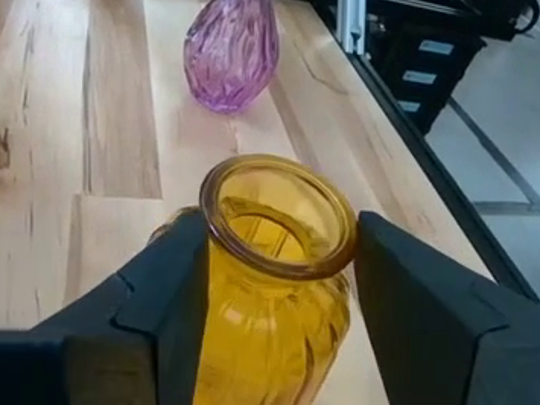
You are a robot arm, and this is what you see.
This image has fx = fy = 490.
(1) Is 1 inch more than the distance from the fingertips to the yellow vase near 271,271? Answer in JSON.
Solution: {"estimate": true}
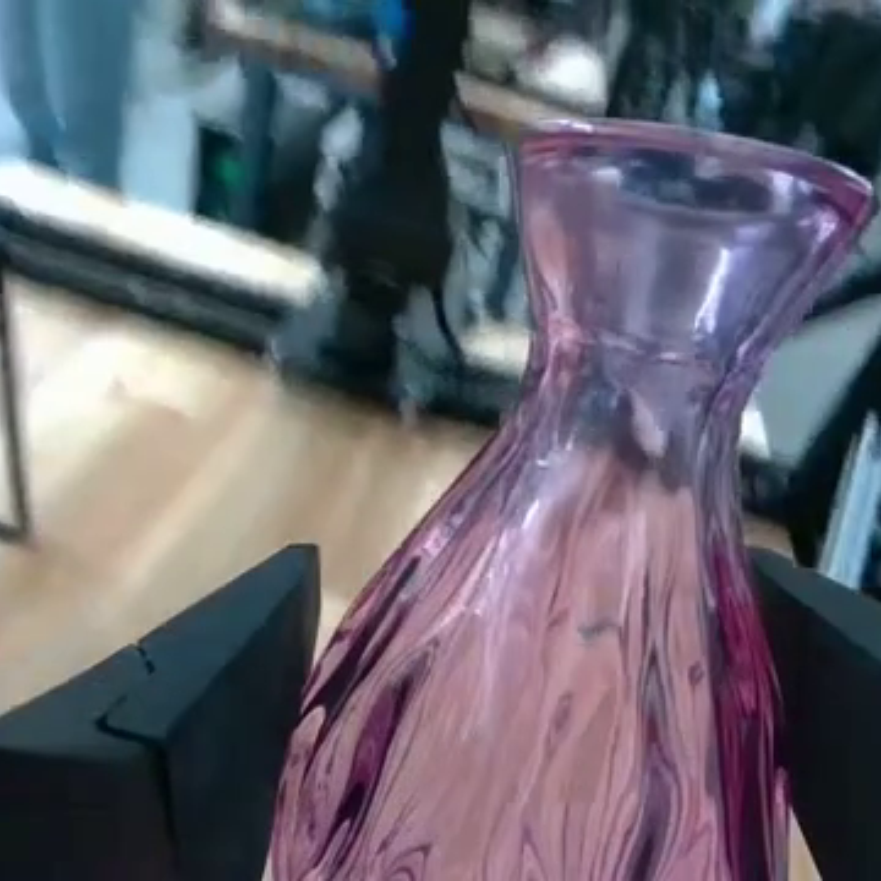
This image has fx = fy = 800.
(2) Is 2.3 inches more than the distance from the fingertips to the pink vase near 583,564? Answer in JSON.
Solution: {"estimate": true}
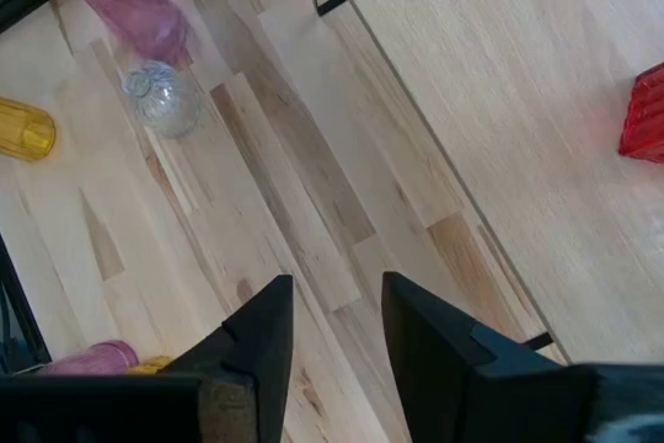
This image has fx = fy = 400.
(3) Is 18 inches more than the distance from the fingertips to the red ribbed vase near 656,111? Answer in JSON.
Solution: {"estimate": true}
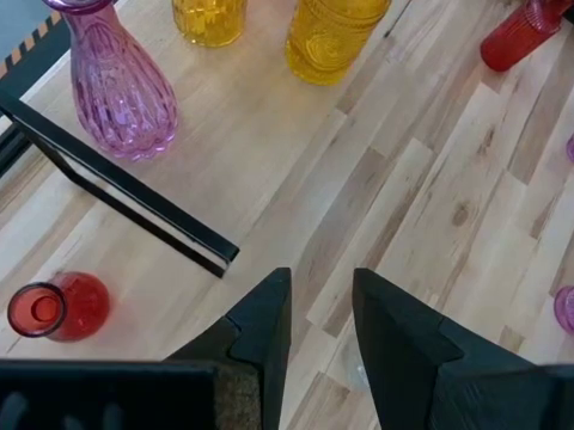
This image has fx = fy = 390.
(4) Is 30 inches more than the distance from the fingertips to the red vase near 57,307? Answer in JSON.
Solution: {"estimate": true}
